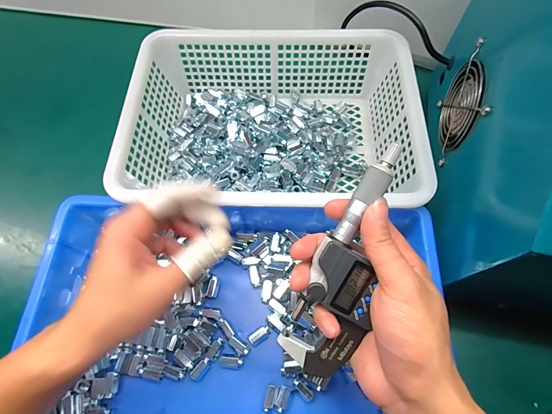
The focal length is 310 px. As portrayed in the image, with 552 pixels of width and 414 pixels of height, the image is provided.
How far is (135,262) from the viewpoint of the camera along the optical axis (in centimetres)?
20.9

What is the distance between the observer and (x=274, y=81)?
42.6 centimetres

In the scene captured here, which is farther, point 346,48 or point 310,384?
point 346,48

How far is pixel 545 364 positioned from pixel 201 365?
0.330 metres

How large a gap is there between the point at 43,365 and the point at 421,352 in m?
0.225

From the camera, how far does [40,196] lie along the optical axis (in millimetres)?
409

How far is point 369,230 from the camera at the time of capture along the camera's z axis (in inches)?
7.89

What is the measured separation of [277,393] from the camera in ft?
0.963

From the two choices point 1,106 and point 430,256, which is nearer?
point 430,256

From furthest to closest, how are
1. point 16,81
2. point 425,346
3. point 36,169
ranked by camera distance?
1. point 16,81
2. point 36,169
3. point 425,346

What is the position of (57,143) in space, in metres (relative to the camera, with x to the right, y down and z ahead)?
(-0.306, -0.089, 0.440)

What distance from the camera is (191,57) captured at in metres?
0.407

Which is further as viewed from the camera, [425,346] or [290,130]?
[290,130]

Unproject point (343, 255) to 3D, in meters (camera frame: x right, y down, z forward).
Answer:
(0.044, 0.031, 0.204)

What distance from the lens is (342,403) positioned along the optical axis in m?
0.291

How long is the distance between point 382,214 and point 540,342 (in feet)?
0.815

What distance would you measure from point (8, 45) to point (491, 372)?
79.7 centimetres

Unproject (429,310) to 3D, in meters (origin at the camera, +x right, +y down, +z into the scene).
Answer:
(0.086, 0.058, 0.176)

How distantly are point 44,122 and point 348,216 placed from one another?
462mm

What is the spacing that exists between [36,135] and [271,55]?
0.343 m

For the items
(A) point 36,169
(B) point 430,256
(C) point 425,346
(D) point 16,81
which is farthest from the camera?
(D) point 16,81

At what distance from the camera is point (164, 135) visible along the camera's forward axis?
390 mm

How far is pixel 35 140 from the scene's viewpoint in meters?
0.434
